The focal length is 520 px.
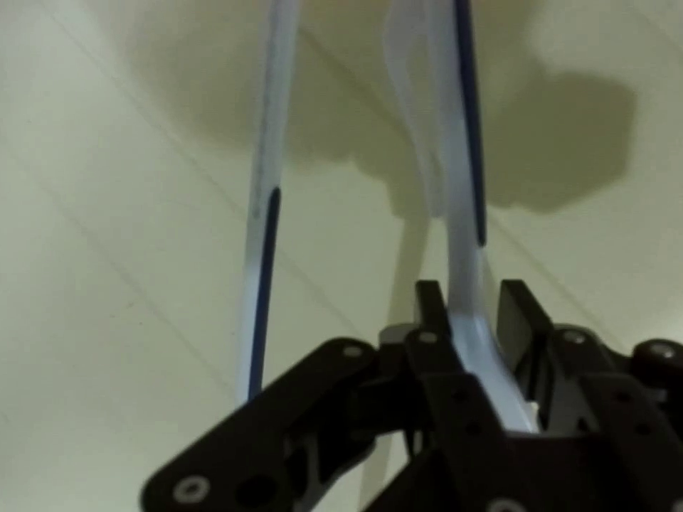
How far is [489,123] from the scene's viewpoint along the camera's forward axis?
0.193 metres

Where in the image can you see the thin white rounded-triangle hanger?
(457, 214)

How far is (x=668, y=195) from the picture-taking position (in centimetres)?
17.4

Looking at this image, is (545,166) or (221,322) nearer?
(545,166)

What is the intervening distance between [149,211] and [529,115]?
191 mm

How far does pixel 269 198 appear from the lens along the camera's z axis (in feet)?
0.794

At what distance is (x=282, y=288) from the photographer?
25.3 centimetres

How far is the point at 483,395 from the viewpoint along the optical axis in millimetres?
96

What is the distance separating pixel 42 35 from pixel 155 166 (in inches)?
3.56

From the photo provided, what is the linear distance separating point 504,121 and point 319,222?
9.0cm

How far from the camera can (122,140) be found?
27.1 centimetres

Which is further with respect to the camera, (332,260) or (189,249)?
(189,249)

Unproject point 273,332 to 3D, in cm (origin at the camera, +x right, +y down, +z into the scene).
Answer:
(-3.3, 3.8, 26.1)

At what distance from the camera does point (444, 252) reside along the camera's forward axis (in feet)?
0.705

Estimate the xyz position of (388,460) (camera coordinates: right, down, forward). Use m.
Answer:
(0.023, 0.101, 0.257)

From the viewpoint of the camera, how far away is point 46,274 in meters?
0.321

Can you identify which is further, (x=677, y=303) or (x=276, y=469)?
(x=677, y=303)

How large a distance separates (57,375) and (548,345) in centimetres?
32.0
